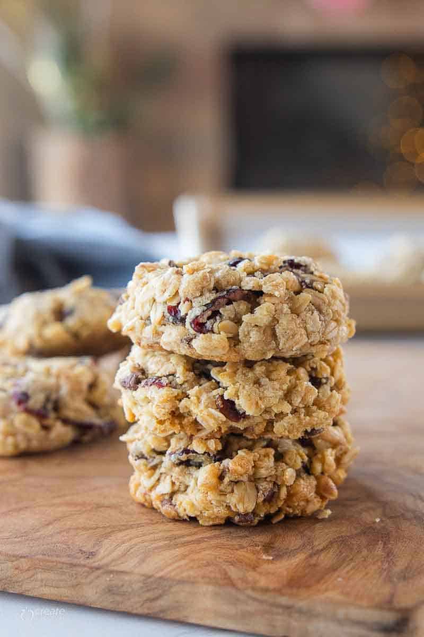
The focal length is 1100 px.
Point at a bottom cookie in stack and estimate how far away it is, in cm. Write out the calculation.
Location: (237, 474)
Edge pixels: (132, 475), (346, 472)
Size in the image = √((346 − 132)² + (475 − 472)²) = 214 px
True size ≈ 6.3 cm
Distance from the camera = focal length × true size ÷ size in the image = 1100 × 6.3 ÷ 214 = 32.4 cm
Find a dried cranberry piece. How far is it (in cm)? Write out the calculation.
Location: (217, 306)
Edge pixels: (191, 327), (249, 290)
Size in the image = √((249 − 191)² + (327 − 290)²) = 69 px
True size ≈ 1.9 cm
Distance from the camera = focal length × true size ÷ size in the image = 1100 × 1.9 ÷ 69 = 30.3 cm
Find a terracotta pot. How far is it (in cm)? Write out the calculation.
Location: (78, 169)
Edge pixels: (28, 156), (125, 183)
Size in the image = √((125 − 28)² + (183 − 156)²) = 101 px
True size ≈ 14.2 cm
Distance from the camera = focal length × true size ÷ size in the image = 1100 × 14.2 ÷ 101 = 154.7 cm
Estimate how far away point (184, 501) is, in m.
0.322
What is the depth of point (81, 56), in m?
1.510
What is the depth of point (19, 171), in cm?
166.3
